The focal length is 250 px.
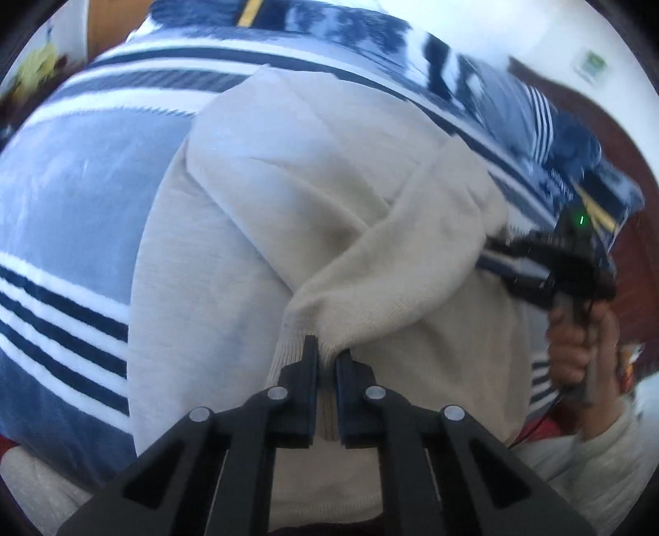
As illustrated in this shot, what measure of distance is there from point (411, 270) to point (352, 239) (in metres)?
0.054

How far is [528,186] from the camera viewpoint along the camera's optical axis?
58.1cm

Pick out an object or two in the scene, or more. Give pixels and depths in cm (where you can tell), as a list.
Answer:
- cream sweater [214,313]: 15.5 cm
- bed cover [70,231]

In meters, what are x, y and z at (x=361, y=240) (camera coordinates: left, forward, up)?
(-0.028, 0.201, 0.029)

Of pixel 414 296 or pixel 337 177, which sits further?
pixel 337 177

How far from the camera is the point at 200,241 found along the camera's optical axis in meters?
0.172

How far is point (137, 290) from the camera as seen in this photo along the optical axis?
5.72 inches

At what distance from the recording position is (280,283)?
0.582ft

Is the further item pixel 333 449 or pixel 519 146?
pixel 519 146

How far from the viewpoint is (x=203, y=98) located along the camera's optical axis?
0.848 feet

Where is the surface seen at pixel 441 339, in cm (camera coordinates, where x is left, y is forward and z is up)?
(-9.4, 18.7, -5.1)

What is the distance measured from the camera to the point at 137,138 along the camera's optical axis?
19.8 centimetres

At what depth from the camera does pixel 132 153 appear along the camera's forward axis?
18.9 cm

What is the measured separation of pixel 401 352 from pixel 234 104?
1.060ft

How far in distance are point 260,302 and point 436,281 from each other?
0.136m

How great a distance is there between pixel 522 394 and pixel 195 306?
0.335 m

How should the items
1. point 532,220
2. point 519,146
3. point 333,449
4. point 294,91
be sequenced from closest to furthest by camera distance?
point 333,449 < point 294,91 < point 532,220 < point 519,146

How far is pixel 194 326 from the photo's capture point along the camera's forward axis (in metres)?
0.148
